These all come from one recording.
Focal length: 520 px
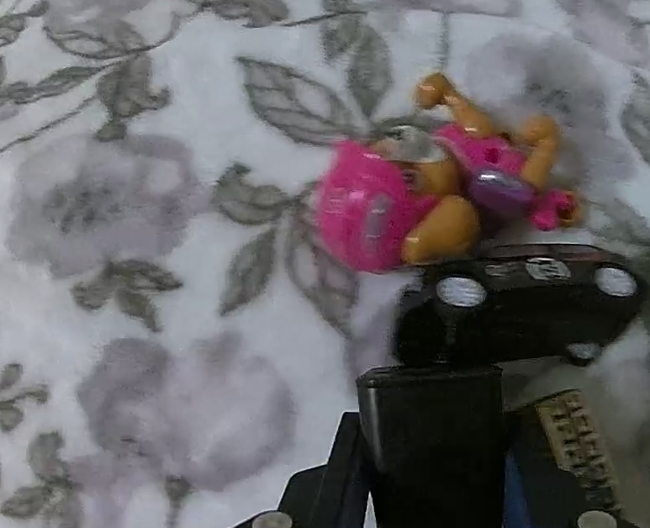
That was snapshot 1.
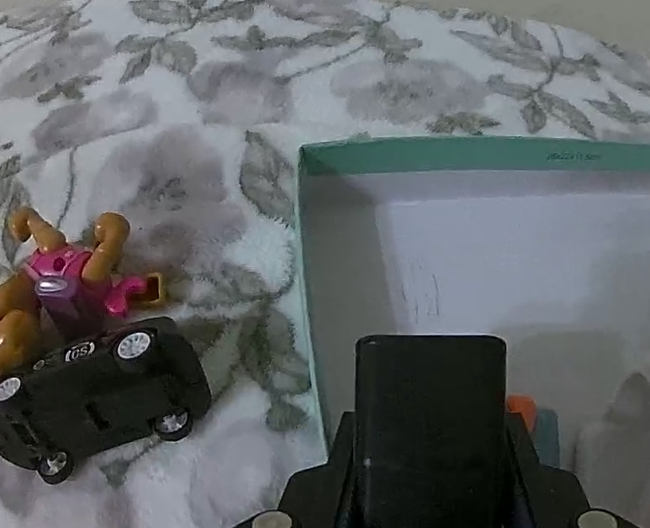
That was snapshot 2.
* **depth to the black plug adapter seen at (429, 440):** 9.1 cm
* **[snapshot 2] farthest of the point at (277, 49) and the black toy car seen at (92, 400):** The point at (277, 49)
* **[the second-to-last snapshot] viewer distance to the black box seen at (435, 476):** 9.8 cm
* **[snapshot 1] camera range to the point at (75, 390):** 14.0 cm
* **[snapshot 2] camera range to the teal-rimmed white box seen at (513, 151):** 18.7 cm
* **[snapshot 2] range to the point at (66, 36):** 28.1 cm
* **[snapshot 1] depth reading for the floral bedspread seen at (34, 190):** 16.3 cm
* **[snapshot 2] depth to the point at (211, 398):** 14.9 cm
